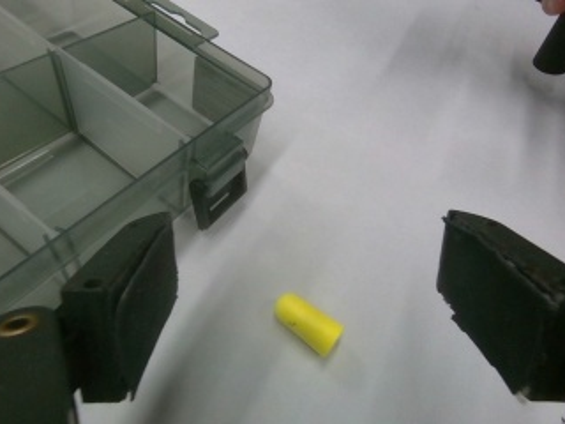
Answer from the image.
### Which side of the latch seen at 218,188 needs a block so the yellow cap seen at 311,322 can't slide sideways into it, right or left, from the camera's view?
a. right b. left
a

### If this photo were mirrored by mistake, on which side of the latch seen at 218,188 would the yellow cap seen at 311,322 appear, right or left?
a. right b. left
b

